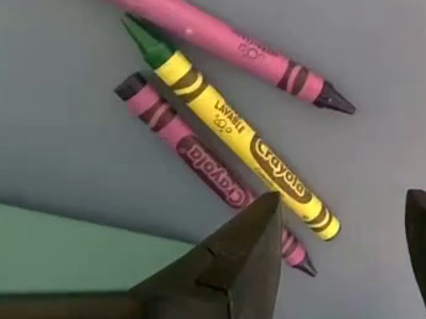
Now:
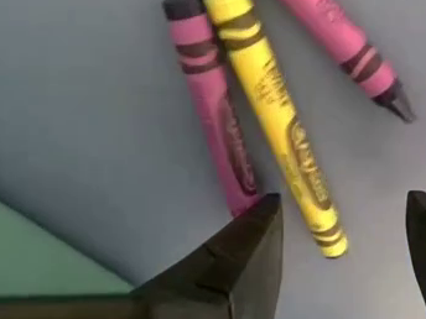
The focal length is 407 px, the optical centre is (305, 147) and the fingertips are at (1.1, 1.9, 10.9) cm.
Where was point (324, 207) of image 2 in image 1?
[306, 200]
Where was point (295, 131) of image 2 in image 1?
[259, 147]
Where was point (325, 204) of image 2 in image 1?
[306, 198]
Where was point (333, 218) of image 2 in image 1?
[317, 207]
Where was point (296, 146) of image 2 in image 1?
[264, 158]
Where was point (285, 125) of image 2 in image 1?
[248, 145]
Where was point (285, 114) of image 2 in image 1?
[245, 137]
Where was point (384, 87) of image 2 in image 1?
[317, 92]
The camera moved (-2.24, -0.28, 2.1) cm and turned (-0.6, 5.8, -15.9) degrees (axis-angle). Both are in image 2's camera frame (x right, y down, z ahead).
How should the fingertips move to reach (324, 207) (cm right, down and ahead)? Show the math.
Same point in image 1: (306, 200)
Lens distortion: small
Without the rotation = (306, 200) rotated by (0.6, -5.8, 15.9) degrees = (251, 189)
Disparity in x = 251 - 324 = -73 px
Pixels from centre = 251 - 305 = -54 px
Depth = (focal length * move right - pixels from centre * move ahead) / disparity = (407 * (-2.24) - (-54) * 2.1) / (-73) = (-911.68 - (-113.4)) / (-73) = -798.28 / (-73) = 10.9 cm
Right of the camera = (x - centre x) * depth / focal length = (324 - 305) * 10.9 / 407 = 0.5 cm
Down from the camera = (y - centre y) * depth / focal length = (207 - 147) * 10.9 / 407 = 1.6 cm
Offset = (right, down, depth) - fingertips = (0.5, 1.6, 10.9) - (1.1, 1.9, 10.9) = (-0.6, -0.3, 0.0) cm
Between the fingers? yes
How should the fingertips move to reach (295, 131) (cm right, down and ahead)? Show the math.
Same point in image 1: (259, 147)
Lens distortion: small
Without the rotation = (259, 147) rotated by (0.6, -5.8, 15.9) degrees = (220, 124)
Disparity in x = 220 - 295 = -75 px
Pixels from centre = 220 - 305 = -85 px
Depth = (focal length * move right - pixels from centre * move ahead) / disparity = (407 * (-2.24) - (-85) * 2.1) / (-75) = (-911.68 - (-178.5)) / (-75) = -733.18 / (-75) = 9.8 cm
Right of the camera = (x - centre x) * depth / focal length = (295 - 305) * 9.8 / 407 = -0.2 cm
Down from the camera = (y - centre y) * depth / focal length = (131 - 147) * 9.8 / 407 = -0.4 cm
Offset = (right, down, depth) - fingertips = (-0.2, -0.4, 9.8) - (1.1, 1.9, 10.9) = (-1.3, -2.3, -1.1) cm
Between the fingers? no
